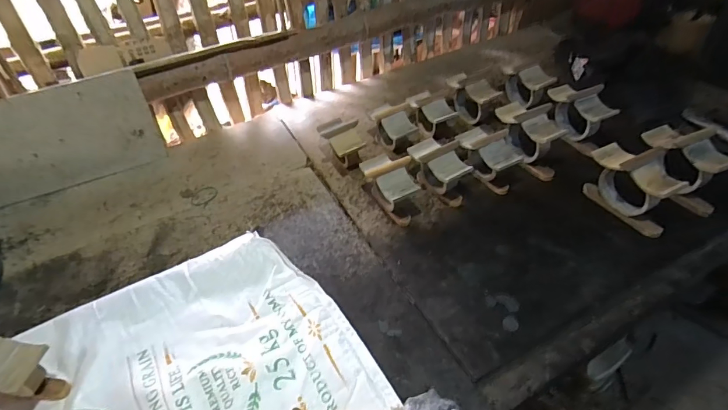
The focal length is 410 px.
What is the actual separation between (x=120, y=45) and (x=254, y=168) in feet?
1.091

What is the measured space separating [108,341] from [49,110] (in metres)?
0.442

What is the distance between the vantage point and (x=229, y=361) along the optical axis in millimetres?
501

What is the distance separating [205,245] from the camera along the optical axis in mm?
675

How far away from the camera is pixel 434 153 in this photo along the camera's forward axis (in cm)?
67.6

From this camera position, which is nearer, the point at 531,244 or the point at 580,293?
the point at 580,293

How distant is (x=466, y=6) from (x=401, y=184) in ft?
2.215

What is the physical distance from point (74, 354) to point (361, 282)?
384 millimetres

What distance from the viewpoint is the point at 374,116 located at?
0.782 m

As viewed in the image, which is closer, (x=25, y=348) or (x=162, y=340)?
(x=25, y=348)

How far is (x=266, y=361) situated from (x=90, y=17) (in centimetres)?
68.3

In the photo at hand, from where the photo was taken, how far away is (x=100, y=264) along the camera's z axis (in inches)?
26.26

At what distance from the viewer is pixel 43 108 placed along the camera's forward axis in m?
0.718

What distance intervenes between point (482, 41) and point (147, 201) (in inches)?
37.83

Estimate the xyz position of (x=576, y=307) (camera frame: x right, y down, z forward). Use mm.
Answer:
(270, 130, 526)

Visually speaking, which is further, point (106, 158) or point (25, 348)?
point (106, 158)

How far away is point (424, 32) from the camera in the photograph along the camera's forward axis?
1.106 m

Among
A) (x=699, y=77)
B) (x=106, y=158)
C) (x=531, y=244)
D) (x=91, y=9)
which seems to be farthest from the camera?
(x=699, y=77)

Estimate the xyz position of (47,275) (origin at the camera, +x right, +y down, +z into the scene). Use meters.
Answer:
(-0.507, 0.113, 0.663)

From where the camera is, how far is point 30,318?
1.962 feet

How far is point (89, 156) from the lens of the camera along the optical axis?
31.20 inches

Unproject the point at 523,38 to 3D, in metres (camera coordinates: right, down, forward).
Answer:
(0.434, -0.453, 1.127)

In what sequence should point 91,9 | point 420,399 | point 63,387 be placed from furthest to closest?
1. point 91,9
2. point 63,387
3. point 420,399
